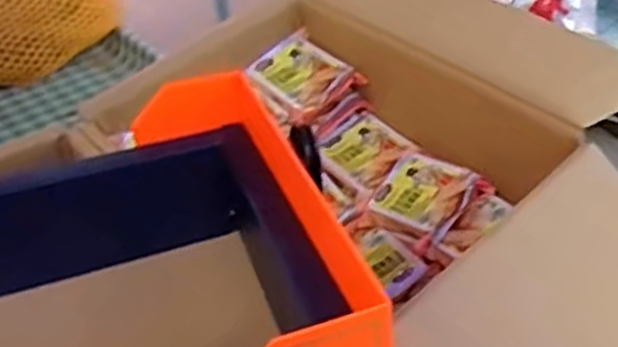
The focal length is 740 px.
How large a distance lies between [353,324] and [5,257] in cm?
29.9

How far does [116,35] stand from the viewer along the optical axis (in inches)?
48.26

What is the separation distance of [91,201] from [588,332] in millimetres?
353

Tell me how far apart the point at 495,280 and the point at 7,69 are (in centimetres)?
87.0

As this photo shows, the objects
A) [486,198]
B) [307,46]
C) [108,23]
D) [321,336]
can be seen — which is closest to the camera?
[321,336]

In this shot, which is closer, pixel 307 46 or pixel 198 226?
pixel 198 226

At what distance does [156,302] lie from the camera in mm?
550

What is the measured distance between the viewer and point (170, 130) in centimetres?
52.4

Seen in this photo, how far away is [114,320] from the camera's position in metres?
0.542

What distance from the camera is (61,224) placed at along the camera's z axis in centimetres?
52.5

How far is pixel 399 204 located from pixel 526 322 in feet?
0.774

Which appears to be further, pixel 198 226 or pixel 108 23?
pixel 108 23

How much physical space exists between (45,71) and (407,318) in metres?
0.864

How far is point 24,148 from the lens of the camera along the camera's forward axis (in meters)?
0.707

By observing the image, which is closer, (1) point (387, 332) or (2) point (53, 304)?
(1) point (387, 332)

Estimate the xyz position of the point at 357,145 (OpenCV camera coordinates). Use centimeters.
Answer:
(5.4, -3.0, 79.9)

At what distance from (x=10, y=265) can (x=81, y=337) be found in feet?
0.226

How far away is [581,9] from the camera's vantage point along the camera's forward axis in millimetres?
1641

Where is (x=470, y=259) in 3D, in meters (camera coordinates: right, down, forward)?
(0.111, 0.059, 0.502)

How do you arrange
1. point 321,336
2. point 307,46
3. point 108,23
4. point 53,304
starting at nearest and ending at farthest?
point 321,336 < point 53,304 < point 307,46 < point 108,23

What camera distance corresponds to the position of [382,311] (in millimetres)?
329

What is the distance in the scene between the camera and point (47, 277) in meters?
0.539

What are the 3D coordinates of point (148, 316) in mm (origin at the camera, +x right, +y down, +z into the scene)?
(-114, 102, 548)
